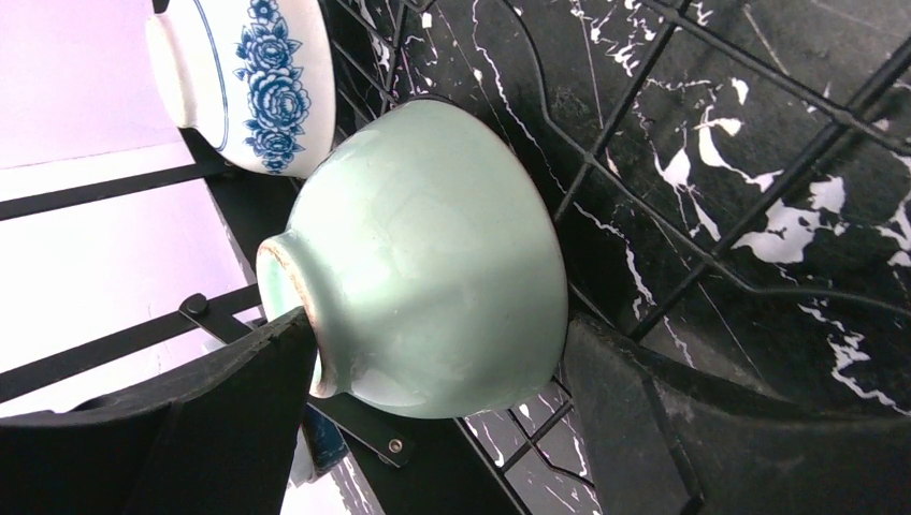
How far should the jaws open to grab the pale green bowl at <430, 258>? I'd estimate 7.0 cm.
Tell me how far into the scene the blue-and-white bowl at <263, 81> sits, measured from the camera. 19.6 cm.
